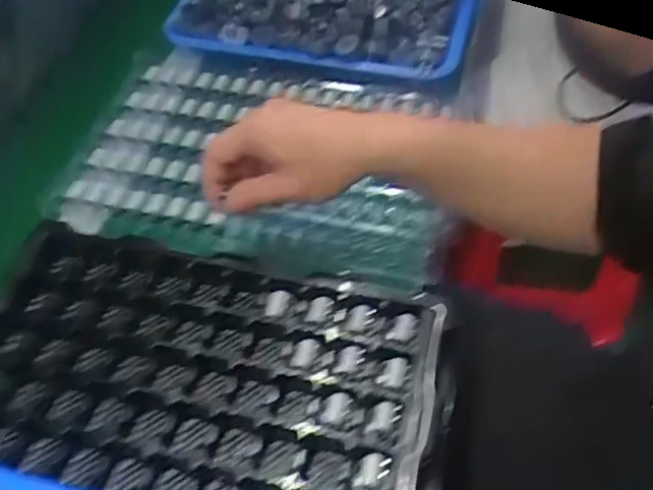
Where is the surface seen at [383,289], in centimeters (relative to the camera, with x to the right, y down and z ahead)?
(4.6, 3.6, 49.9)

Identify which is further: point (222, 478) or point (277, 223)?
point (277, 223)

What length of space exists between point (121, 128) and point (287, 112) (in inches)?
9.10

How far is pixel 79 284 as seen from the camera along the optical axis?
0.503 meters

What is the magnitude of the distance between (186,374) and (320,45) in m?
0.386

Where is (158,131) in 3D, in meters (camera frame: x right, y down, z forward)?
(-0.175, -0.118, 0.643)

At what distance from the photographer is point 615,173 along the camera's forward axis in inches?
18.56

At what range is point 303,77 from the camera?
671mm

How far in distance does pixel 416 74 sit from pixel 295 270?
264 mm

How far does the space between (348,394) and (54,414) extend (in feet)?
0.730

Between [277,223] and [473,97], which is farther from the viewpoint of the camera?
[473,97]

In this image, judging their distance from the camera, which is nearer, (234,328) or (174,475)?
(174,475)

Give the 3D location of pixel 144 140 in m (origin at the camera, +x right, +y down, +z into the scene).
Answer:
(-0.182, -0.105, 0.622)

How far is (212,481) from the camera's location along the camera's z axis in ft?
1.382

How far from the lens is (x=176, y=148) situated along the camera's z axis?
0.596 m

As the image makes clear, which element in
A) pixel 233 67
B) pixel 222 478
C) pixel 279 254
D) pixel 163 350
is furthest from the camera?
pixel 233 67

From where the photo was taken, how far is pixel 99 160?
1.962 ft

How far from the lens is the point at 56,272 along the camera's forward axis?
524 mm

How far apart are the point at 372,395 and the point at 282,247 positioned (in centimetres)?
15.9

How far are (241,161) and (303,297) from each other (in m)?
0.117

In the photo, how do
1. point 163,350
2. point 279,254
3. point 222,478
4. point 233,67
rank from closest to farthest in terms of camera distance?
point 222,478 < point 163,350 < point 279,254 < point 233,67

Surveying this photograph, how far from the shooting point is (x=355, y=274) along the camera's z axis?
19.94 inches

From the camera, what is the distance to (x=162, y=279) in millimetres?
515
